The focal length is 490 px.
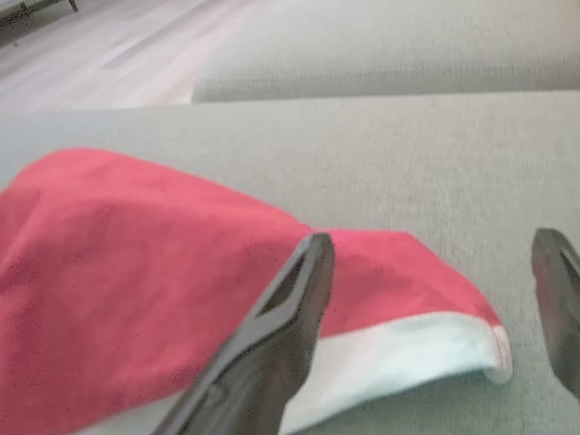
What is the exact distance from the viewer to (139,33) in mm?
2301

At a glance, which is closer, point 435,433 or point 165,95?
point 435,433

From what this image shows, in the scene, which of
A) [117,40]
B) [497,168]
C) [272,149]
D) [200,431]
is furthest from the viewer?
[117,40]

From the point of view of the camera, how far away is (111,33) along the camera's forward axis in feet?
7.914

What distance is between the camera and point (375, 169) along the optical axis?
0.332 m

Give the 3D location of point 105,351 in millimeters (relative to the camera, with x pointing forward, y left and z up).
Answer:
(201, 64, -48)

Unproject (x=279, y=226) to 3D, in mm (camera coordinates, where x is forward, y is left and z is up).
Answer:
(205, 3, -3)

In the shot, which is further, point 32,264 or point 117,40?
point 117,40

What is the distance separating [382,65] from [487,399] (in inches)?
19.19

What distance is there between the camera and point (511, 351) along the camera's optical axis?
0.199 meters

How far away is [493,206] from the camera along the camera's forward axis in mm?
270

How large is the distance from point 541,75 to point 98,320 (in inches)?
20.59

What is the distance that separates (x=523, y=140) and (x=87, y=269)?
268mm

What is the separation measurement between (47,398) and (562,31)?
2.082 ft

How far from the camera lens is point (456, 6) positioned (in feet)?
2.084

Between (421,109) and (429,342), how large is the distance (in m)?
0.266

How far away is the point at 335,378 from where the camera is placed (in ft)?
0.650

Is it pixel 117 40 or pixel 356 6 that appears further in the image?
pixel 117 40

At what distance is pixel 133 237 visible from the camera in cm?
20.6

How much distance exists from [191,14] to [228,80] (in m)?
1.908

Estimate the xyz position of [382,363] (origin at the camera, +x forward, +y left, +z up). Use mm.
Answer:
(189, -35, -56)

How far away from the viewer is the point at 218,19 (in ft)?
7.458

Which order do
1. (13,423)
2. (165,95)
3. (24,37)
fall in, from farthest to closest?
(24,37) → (165,95) → (13,423)
